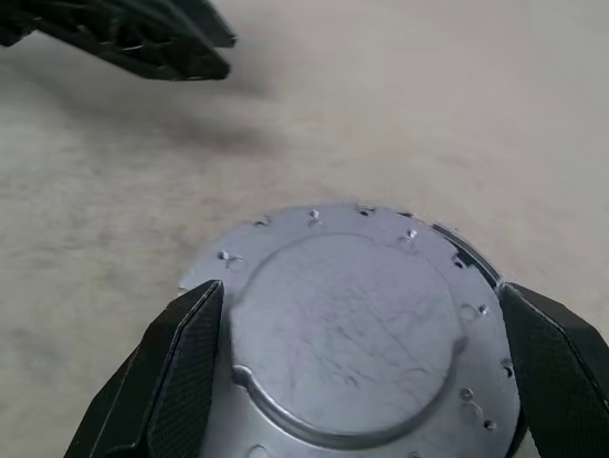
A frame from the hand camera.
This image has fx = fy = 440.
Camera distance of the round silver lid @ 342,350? Approx. 3.7 in
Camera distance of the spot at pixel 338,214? Approx. 4.9 in
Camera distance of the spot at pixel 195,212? Approx. 6.5 in
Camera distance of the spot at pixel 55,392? Approx. 4.6 in
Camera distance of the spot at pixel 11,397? Approx. 4.5 in
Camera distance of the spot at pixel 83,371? Approx. 4.8 in
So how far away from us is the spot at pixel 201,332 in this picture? Approx. 3.5 in
